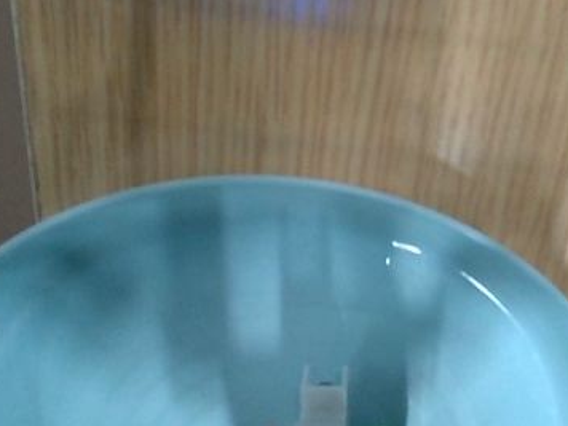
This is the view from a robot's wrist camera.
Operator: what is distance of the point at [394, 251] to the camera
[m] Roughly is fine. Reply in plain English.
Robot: Relative to the camera, the point at [394, 251] sits at a depth of 0.14 m.
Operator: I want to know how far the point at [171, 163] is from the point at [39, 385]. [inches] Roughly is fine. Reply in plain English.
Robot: The real-world distance between the point at [171, 163] and the point at [39, 385] is approximately 3 in.
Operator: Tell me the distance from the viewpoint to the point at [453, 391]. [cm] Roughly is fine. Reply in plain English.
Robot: From the viewpoint of this photo, the point at [453, 391] is 15 cm away.
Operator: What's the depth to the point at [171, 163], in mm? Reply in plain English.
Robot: The point at [171, 163] is at a depth of 144 mm.
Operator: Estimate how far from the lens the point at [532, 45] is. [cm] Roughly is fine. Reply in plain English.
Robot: The point at [532, 45] lies at roughly 13 cm from the camera.
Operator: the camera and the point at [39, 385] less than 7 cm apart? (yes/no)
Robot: no
